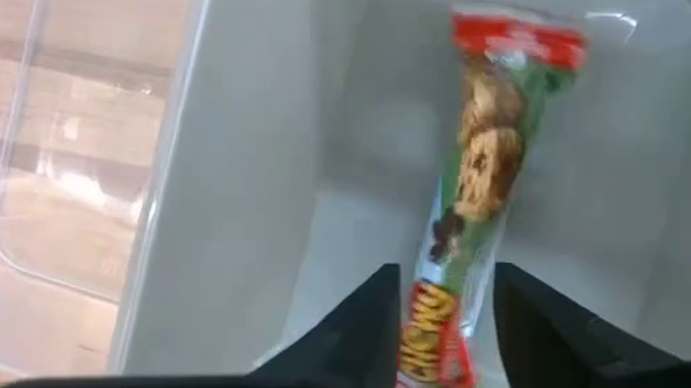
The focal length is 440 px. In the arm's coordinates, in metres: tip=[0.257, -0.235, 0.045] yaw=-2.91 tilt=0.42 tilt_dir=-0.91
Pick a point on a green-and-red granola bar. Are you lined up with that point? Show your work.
Green-and-red granola bar: at (476, 191)
Where the gripper would land: (448, 272)
Error right in the image ~ 0.007 m
Error up in the image ~ 0.022 m
Image right, in the arm's axes = (cos(yaw), sin(yaw)) = (cos(-2.91), sin(-2.91)) = (-0.973, -0.230)
Image up, in the arm's axes = (-sin(yaw), cos(yaw)) = (0.230, -0.973)
Move = error right * image right + error up * image up = 0.007 * (-0.973, -0.230) + 0.022 * (0.230, -0.973) = (-0.002, -0.023) m
Goal = tip + move = (0.257, -0.235) + (-0.002, -0.023) = (0.255, -0.258) m
Length of the move = sqrt((-0.002)**2 + (-0.023)**2) = 0.023 m
Lined up (within 0.02 m)? 0.023 >= 0.02, so no
